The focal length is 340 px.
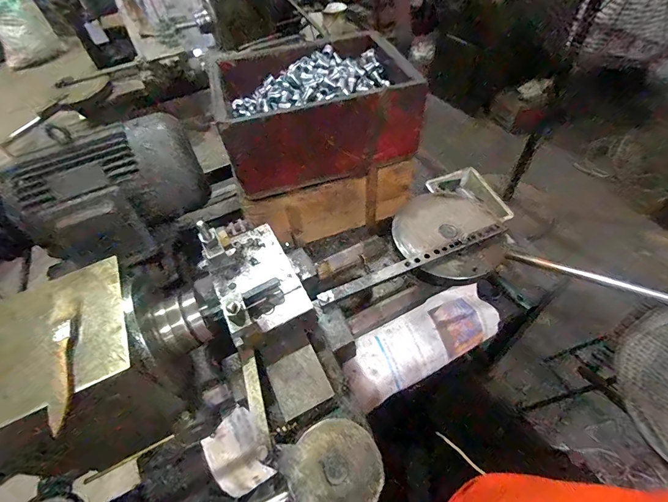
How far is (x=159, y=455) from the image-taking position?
0.548m

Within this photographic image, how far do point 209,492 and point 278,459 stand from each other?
0.280 m

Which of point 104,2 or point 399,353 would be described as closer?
point 399,353

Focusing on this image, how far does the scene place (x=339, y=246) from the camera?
2.595ft

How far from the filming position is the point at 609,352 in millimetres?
657

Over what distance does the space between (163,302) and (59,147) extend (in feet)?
1.323

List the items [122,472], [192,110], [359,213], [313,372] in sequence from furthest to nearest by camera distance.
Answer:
[192,110] → [359,213] → [122,472] → [313,372]

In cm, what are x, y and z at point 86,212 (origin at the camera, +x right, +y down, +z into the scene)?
(-38.5, -6.0, 53.2)

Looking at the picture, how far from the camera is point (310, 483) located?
367 millimetres

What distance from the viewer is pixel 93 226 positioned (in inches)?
21.16

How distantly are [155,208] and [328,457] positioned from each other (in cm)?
48.8

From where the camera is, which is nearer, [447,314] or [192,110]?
[447,314]

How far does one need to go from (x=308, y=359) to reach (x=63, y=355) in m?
0.265

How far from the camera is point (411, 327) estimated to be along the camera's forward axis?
603mm

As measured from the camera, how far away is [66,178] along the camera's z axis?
571 mm

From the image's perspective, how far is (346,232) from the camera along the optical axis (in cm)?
78.8

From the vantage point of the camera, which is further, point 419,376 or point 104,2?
point 104,2

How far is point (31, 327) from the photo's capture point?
1.262ft

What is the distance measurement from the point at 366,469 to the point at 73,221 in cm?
53.8

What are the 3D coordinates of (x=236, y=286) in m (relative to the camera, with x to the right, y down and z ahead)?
(-0.141, 0.051, 0.493)

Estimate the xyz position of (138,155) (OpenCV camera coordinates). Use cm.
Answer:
(-33.5, -16.3, 58.6)

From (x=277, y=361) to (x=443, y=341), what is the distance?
311 mm

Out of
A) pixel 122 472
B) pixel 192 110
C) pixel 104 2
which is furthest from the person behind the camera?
pixel 104 2
